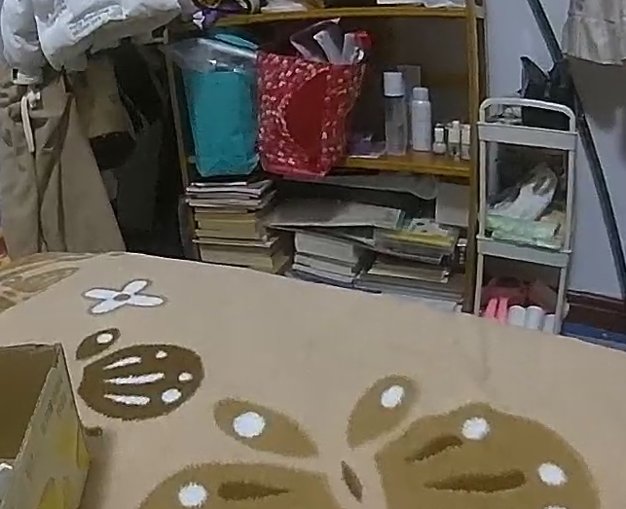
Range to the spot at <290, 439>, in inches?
It's 17.4 inches away.
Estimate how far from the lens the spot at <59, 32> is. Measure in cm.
Maybe 100.7 centimeters.
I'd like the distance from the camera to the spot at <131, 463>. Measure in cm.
Depth: 41.2 centimeters.
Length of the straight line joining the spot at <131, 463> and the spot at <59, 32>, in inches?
35.2 inches or so.
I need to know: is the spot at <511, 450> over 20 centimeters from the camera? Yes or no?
Yes.
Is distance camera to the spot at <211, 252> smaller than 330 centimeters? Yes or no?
Yes.
